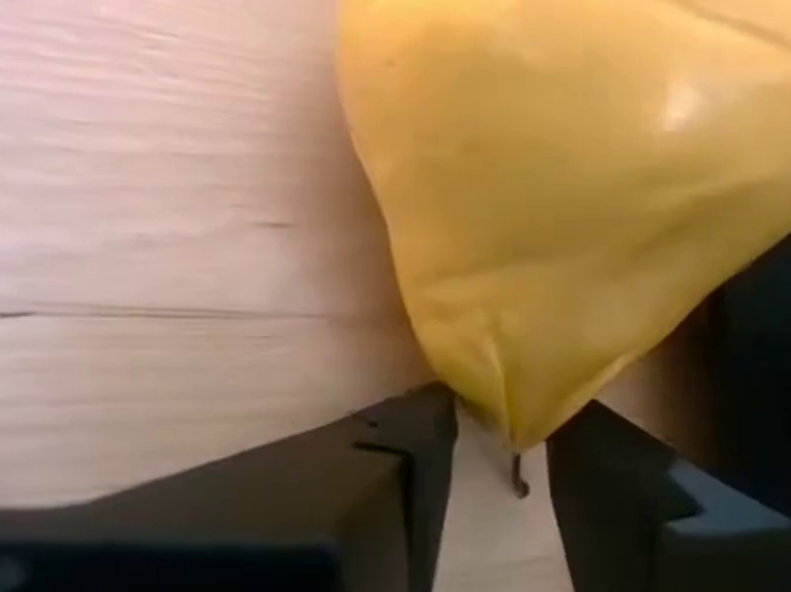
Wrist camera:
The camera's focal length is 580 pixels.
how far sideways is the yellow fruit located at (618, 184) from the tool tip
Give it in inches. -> 0.4 in right
